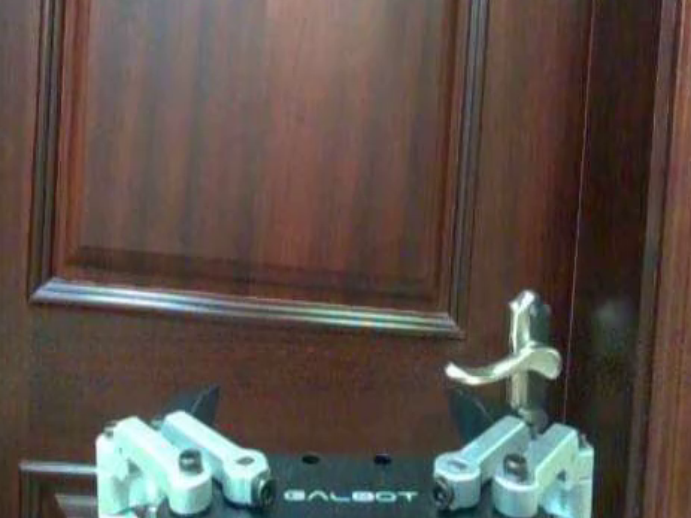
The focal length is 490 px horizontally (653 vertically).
<question>Camera-to-brass door handle @ (515, 354) range? [m]</question>
<answer>0.493</answer>
<question>Please report the distance between the lens and pixel (681, 35). [m]</question>
<answer>0.431</answer>
<question>i need the depth for pixel (139, 102)
[m]</question>
<answer>0.471</answer>
<question>Kindly provide the distance between pixel (681, 35) and the brass door handle @ (515, 354). [m]</question>
<answer>0.253</answer>
<question>What's the depth to pixel (64, 360)? [m]</question>
<answer>0.468</answer>
